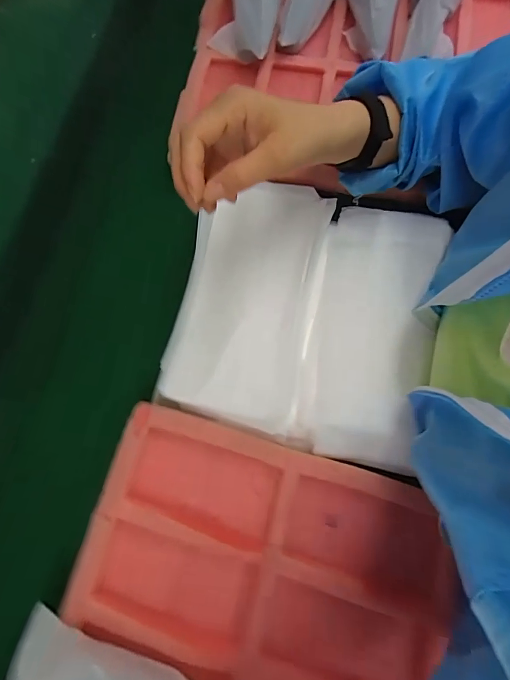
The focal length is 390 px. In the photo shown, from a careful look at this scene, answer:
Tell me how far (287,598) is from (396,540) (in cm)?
11.3

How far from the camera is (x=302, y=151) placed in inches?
10.28

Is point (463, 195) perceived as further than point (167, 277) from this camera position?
No

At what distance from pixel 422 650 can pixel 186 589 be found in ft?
0.714

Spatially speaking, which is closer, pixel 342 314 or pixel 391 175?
pixel 391 175

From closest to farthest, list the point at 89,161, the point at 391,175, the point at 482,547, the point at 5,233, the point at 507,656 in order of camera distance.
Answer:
the point at 507,656, the point at 482,547, the point at 391,175, the point at 5,233, the point at 89,161

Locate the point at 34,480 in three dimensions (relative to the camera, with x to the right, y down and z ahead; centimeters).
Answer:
(-34.2, 20.8, 67.1)

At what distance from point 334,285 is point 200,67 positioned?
1.092ft

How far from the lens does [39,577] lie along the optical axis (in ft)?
2.154

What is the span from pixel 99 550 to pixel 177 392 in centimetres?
15.1

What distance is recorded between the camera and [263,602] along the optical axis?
38.1 centimetres

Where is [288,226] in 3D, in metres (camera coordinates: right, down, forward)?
(0.037, -0.126, 0.404)

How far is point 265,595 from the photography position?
38.1cm

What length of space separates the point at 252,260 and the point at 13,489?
1.734 feet

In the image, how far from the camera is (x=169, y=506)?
401 millimetres

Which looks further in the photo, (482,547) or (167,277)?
(167,277)

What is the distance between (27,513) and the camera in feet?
2.159

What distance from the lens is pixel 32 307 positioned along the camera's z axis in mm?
662

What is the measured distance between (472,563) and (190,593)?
0.265 metres

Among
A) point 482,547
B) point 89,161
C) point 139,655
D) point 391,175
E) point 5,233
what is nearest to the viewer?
point 482,547

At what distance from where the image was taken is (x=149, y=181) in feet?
2.797

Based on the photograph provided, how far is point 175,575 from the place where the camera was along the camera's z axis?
39.2 cm

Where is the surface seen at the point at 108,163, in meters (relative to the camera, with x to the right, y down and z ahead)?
(-0.309, -0.381, 0.792)
